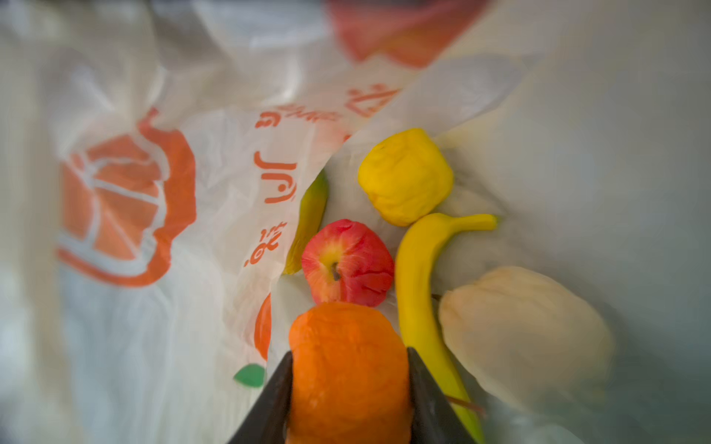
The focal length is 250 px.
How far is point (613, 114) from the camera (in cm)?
18.1
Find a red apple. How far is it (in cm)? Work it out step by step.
Location: (346, 259)
Edge pixels: (301, 259), (394, 265)
Apparent size = sqrt((394 - 301)^2 + (265 - 259)^2) = 93 px
True size ≈ 7.0 cm
Distance from the camera = focal length * true size / apparent size = 250 * 7.0 / 93 = 18.8 cm
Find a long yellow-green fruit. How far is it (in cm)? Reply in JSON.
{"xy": [430, 232], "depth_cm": 18.8}
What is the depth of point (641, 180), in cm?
16.2
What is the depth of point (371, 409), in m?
0.067
